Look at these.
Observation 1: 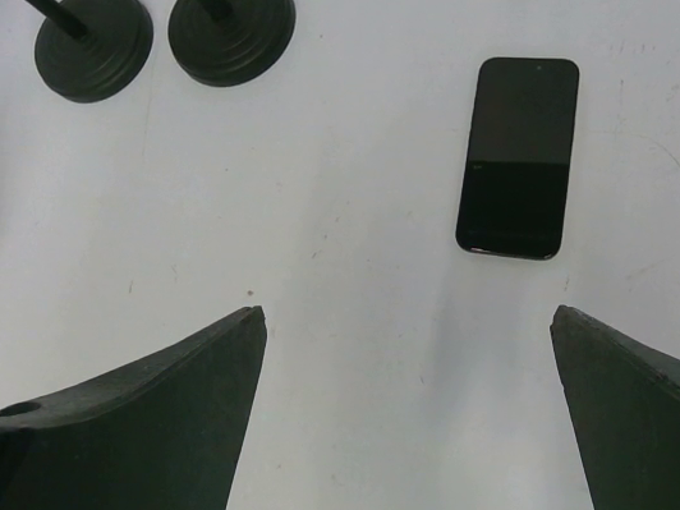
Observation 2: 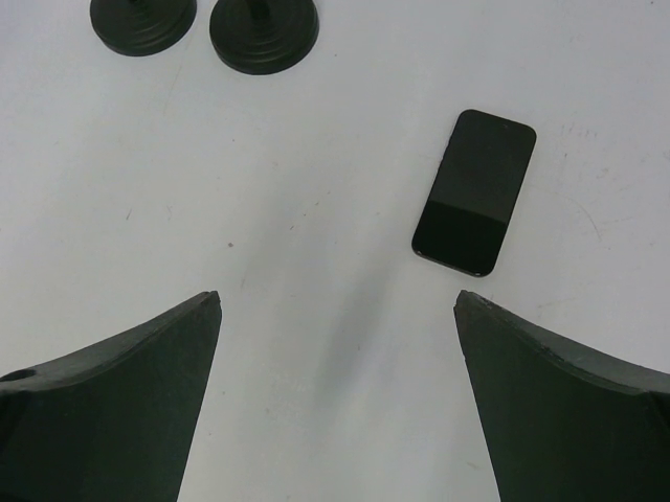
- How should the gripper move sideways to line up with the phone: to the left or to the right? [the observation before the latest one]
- right
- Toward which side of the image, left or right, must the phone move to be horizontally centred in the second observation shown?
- left
